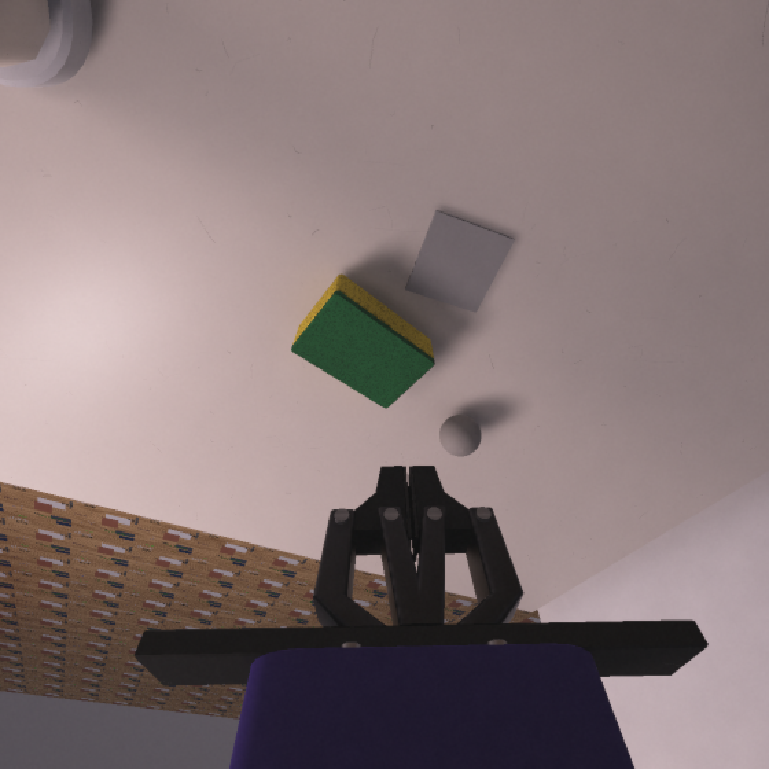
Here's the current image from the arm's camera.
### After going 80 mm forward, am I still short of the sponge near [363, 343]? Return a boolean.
true

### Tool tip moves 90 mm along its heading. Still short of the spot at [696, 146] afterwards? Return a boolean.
true

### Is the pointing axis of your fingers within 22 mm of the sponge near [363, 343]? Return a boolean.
false

